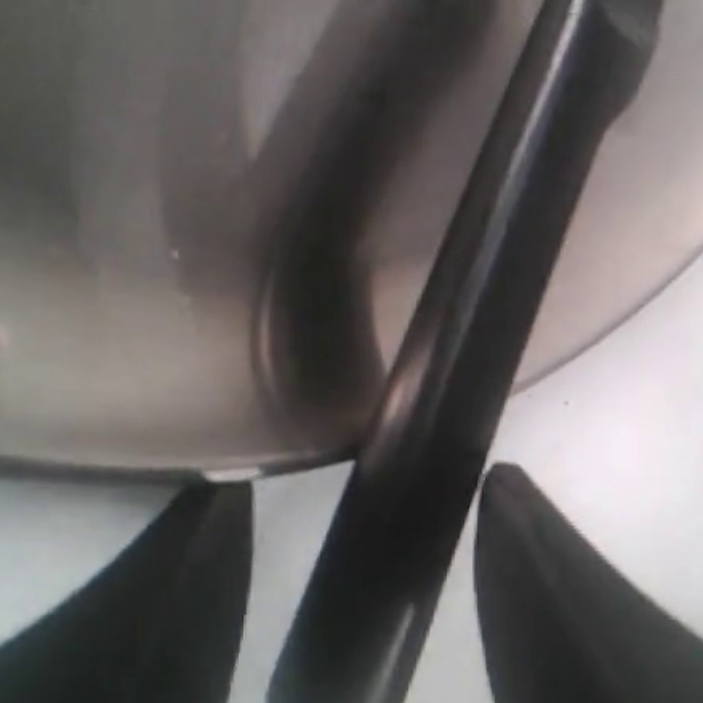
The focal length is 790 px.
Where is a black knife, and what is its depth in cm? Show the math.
Location: (481, 321)
Edge pixels: (404, 343), (512, 384)
Span in pixels = √((512 − 404)² + (384 − 343)²) = 116 px
True span ≈ 1.7 cm
Distance from the camera = focal length × true span / span in pixels = 790 × 1.7 / 116 = 11.6 cm
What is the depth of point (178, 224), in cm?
10.8
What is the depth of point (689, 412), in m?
0.245
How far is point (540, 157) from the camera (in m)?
0.112
